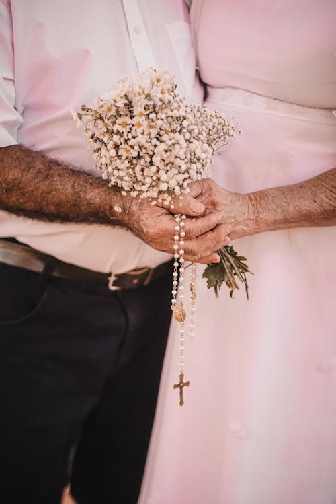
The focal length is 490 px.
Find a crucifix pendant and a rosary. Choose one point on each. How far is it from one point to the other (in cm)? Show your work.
Crucifix pendant: pixel (181, 387), depth ≈ 71.9 cm
Rosary: pixel (180, 305), depth ≈ 69.6 cm
Difference across the image ≈ 12.4 cm
Depth difference = 71.9 − 69.6 = 2.3 cm
Straight-line distance = √(difference across the image² + depth difference²) = √(12.4² + 2.3²) = 12.6 cm
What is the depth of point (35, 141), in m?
0.78
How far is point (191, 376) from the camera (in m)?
0.89
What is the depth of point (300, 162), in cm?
78.0
